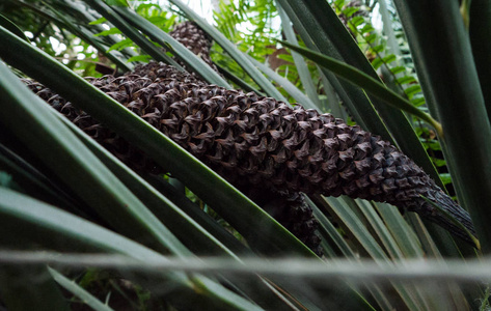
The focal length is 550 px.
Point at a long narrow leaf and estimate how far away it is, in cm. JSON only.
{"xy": [365, 83], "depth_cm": 50.8}
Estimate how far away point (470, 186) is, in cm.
51.0
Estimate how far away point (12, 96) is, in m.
0.396
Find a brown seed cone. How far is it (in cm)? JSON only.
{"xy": [267, 145], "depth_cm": 65.9}
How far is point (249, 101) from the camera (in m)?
0.692
